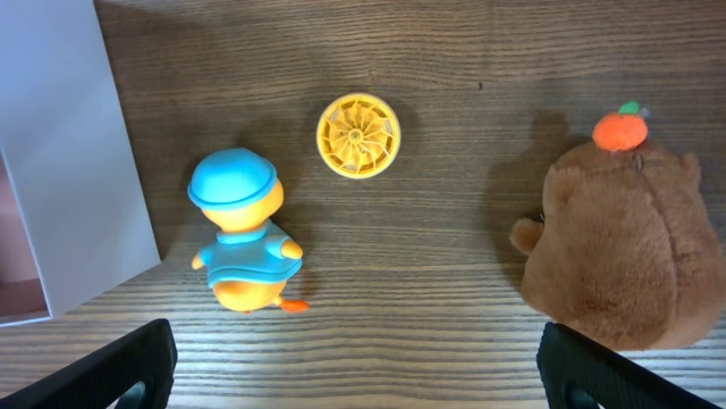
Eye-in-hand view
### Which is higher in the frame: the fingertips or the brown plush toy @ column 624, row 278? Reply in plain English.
The brown plush toy @ column 624, row 278 is higher in the frame.

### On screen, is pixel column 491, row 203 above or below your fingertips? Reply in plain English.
In the frame, pixel column 491, row 203 is above the fingertips.

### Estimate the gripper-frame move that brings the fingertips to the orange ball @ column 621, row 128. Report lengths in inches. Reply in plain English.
5.4in to the right, 1.1in up and 4.7in forward in the gripper frame.

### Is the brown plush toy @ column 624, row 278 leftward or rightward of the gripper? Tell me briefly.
right

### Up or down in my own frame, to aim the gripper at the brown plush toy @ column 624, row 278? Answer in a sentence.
In the gripper's frame, the vertical direction toward the brown plush toy @ column 624, row 278 is down.

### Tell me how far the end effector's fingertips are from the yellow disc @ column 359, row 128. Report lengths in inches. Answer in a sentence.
I estimate 6.0in.

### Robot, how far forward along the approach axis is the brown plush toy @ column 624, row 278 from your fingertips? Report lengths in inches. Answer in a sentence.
I'd say 2.8in.

